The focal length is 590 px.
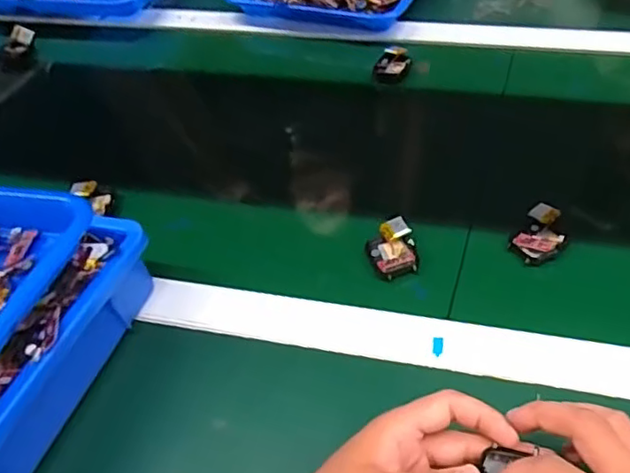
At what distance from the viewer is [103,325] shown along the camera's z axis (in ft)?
1.487

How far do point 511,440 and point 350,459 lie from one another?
8.8cm

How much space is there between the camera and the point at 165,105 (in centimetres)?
131.0

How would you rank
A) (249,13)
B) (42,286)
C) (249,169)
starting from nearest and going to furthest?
(42,286), (249,13), (249,169)

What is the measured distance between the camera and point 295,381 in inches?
17.16

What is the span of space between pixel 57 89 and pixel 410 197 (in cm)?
68.9

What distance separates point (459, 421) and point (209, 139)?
1104mm

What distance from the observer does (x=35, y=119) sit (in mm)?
1235

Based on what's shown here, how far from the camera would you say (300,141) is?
1429 mm

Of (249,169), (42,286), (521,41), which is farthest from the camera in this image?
(249,169)

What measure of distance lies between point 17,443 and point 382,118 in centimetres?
94.6

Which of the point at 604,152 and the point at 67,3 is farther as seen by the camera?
the point at 604,152

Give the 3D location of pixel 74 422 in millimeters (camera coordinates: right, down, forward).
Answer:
(-160, 129, 448)

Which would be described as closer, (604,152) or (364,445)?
(364,445)

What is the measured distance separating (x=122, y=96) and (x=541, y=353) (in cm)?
108.9

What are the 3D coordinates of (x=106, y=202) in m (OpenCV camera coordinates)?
(-0.184, -0.030, 0.604)

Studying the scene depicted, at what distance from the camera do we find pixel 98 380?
465 mm

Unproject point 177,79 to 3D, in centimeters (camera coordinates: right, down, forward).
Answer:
(-26.0, -31.5, 130.1)

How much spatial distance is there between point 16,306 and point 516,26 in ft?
2.089

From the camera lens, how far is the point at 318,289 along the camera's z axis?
481mm

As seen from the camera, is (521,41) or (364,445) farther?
(521,41)

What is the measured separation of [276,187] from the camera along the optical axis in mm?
1421

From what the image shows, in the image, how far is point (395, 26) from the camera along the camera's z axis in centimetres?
74.0
